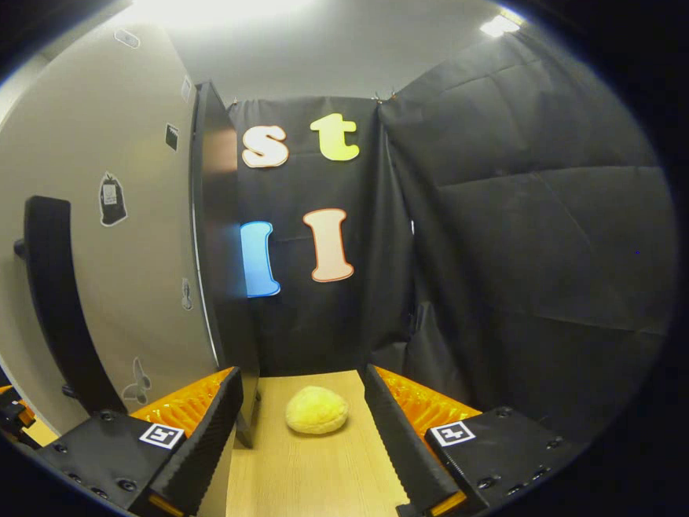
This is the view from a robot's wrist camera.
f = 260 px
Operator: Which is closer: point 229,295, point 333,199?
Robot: Point 229,295.
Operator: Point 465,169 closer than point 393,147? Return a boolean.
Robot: True
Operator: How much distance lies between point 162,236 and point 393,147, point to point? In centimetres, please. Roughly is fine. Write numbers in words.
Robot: Ninety-two centimetres.
